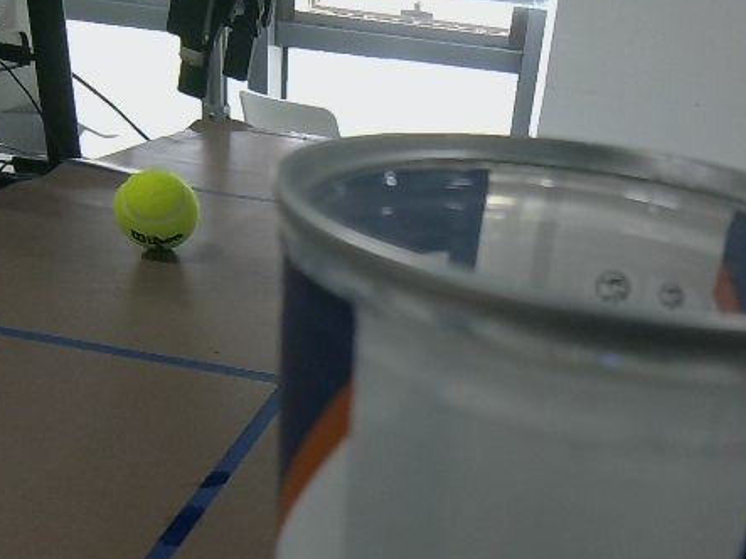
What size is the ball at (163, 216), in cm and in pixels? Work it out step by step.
Physical size ≈ 6.5 cm
Endpoints: (127, 180), (185, 238)
Size in the image = √((185 - 127)² + (238 - 180)²) = 82 px
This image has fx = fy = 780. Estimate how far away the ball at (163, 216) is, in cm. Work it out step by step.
Depth = focal length · physical size / size in the image = 780 · 6.5 / 82 = 61.8 cm
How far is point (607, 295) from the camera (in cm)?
12.6
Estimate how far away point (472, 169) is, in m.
0.158
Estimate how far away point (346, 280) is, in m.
0.099
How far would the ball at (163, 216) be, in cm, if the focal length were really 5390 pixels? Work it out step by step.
Depth = focal length · physical size / size in the image = 5390 · 6.5 / 82 = 427.3 cm
